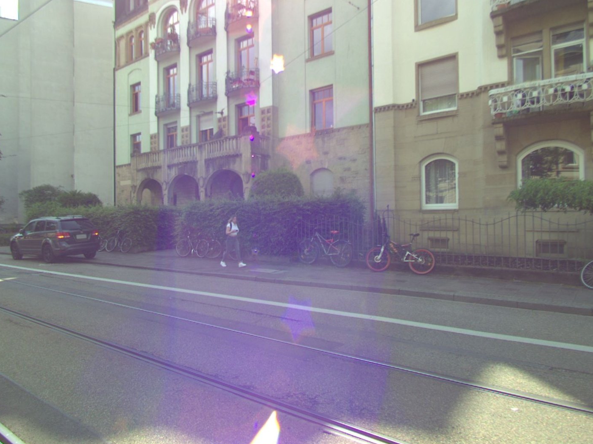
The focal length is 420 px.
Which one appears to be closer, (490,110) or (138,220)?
(490,110)

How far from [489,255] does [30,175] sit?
147ft

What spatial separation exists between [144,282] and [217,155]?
11.2 metres

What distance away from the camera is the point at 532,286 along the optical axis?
29.8 feet

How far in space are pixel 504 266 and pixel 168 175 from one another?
57.4 feet

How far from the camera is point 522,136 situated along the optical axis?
14805 millimetres

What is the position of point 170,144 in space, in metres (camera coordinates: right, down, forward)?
(-8.03, -4.79, 26.17)

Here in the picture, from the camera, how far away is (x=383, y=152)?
17.6 m

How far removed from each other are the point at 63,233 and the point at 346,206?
34.0 feet

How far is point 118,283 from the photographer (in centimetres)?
1011

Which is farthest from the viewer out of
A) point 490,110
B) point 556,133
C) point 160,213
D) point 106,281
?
point 160,213

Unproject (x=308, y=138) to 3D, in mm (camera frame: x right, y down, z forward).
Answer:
(514, -3820, 19810)

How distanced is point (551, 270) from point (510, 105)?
24.8 ft

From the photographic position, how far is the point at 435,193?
57.3ft

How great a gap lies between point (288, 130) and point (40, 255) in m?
12.1

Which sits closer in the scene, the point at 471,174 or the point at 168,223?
the point at 471,174

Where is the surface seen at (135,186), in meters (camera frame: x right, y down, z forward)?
(-9.69, -2.09, 24.53)

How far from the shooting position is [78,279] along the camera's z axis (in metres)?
10.9

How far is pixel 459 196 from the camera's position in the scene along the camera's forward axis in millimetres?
16534

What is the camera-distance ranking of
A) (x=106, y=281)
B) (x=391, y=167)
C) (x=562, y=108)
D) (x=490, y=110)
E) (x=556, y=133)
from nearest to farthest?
1. (x=106, y=281)
2. (x=562, y=108)
3. (x=556, y=133)
4. (x=490, y=110)
5. (x=391, y=167)

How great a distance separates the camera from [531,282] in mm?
9504

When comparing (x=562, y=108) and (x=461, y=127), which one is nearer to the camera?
(x=562, y=108)

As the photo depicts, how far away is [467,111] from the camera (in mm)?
16073
